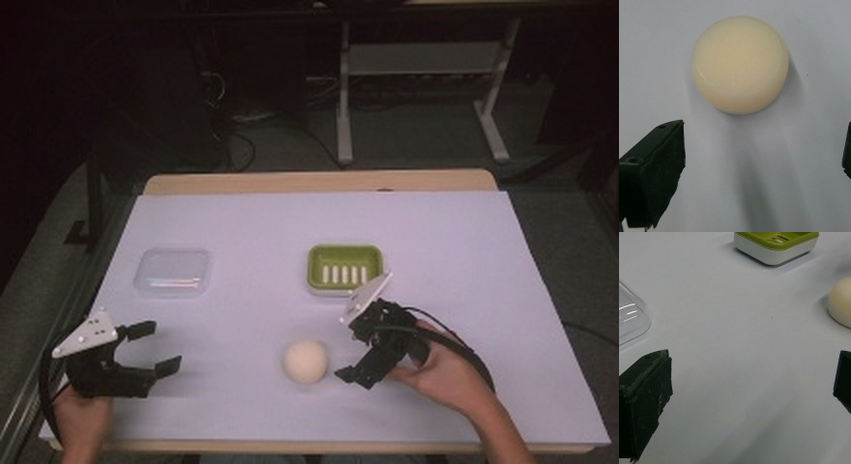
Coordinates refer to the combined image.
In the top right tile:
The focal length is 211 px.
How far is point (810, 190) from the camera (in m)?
0.140
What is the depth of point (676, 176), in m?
0.084
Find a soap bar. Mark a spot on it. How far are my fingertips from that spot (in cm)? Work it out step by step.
Where the fingertips would meet: at (759, 128), depth: about 11.2 cm
Soap bar: at (741, 62), depth: about 12.8 cm
Ahead = object depth - fingertip depth = 12.8 - 11.2 = 1.6 cm
Right of the fingertips: about -1.0 cm
Down from the fingertips: about -3.9 cm
Total distance = sqrt(ahead^2 + right^2 + down^2) = sqrt(1.6^2 + (-1.0)^2 + (-3.9)^2) = 4.3 cm
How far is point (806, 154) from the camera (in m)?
0.147
